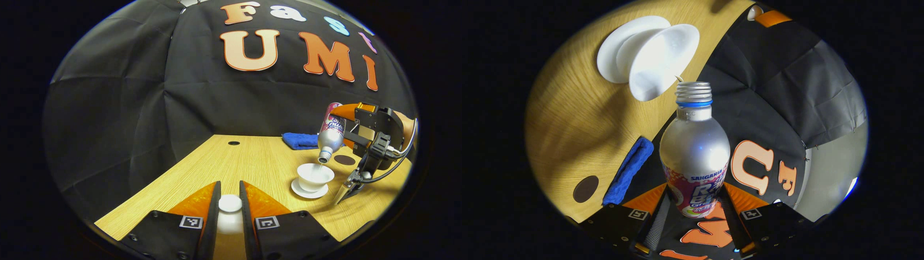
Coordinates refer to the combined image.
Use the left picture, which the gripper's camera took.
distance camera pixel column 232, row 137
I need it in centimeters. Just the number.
66.4
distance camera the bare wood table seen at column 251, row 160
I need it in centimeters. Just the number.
40.1
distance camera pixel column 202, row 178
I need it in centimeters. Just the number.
27.4
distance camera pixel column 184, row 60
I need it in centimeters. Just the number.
56.7
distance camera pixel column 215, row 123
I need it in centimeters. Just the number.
67.8
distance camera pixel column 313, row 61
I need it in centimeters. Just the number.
45.5
